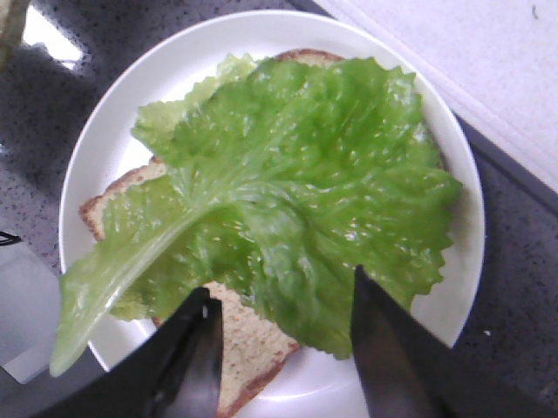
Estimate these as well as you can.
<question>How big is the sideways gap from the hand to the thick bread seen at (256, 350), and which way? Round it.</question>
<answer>Left by 1 centimetre.</answer>
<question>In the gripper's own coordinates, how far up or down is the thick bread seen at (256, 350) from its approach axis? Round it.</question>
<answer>Down by 5 centimetres.</answer>
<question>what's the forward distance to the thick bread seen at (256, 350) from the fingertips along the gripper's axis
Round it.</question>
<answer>About 5 centimetres.</answer>
